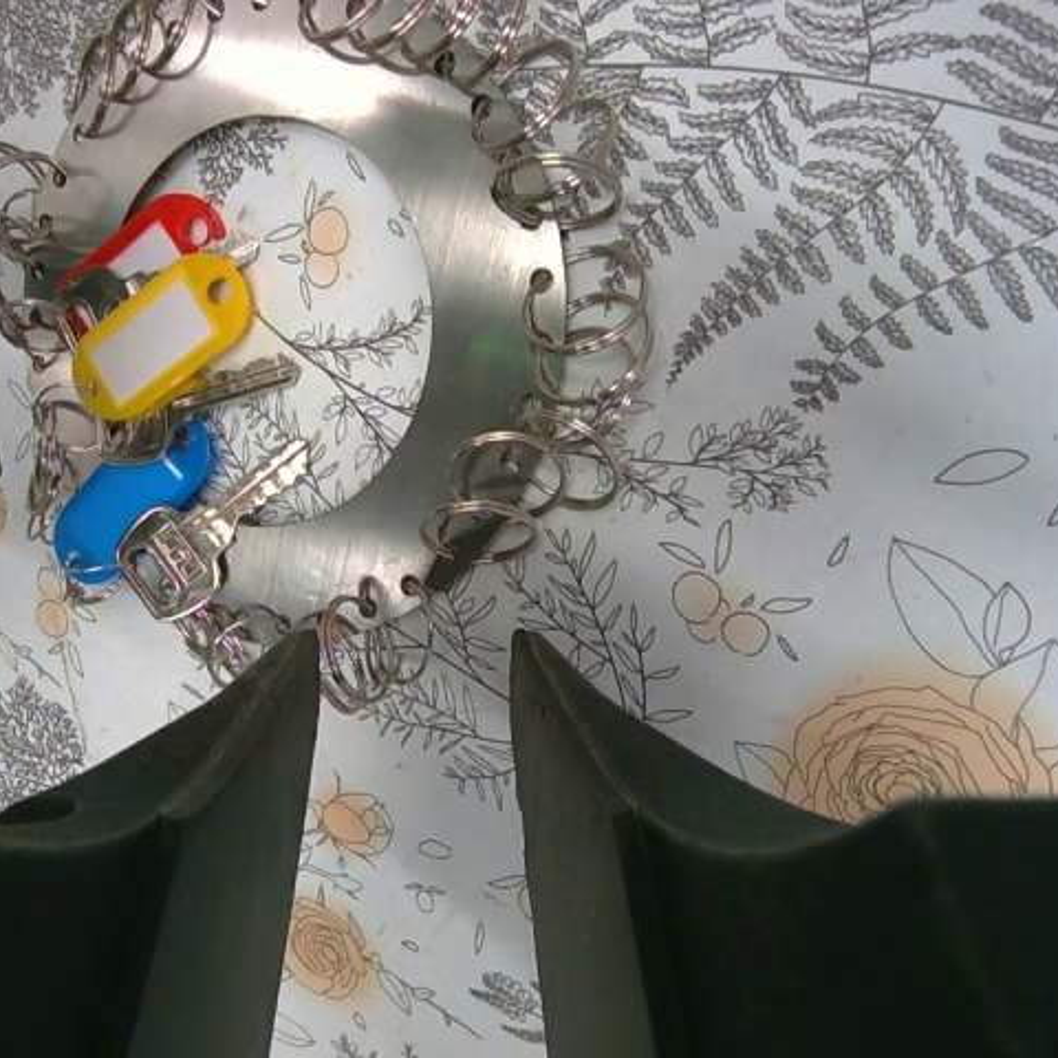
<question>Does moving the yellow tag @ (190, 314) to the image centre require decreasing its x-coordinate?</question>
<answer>no</answer>
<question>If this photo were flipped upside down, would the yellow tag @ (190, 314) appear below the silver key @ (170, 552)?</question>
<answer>yes</answer>
